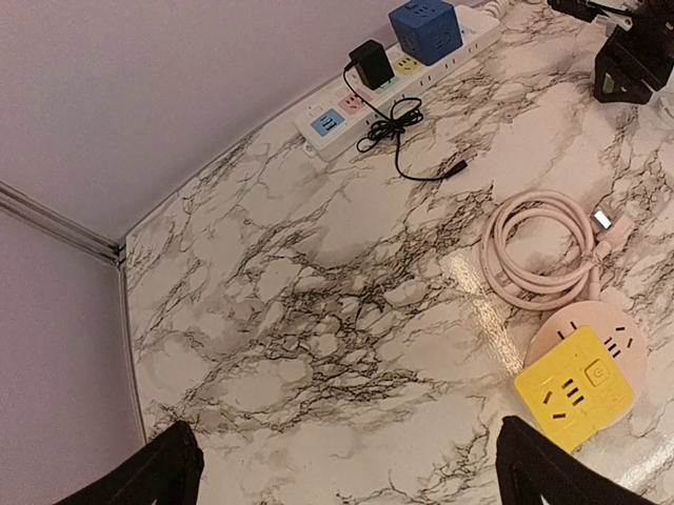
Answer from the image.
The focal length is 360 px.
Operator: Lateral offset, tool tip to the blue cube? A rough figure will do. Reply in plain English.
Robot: Roughly 9 centimetres right for the blue cube.
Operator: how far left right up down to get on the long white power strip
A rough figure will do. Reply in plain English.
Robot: The offset is 1 centimetre left and 7 centimetres up.
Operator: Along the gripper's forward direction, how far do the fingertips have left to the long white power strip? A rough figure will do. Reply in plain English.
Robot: 37 centimetres ahead.
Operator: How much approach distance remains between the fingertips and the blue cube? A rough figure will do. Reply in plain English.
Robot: Close to 34 centimetres.
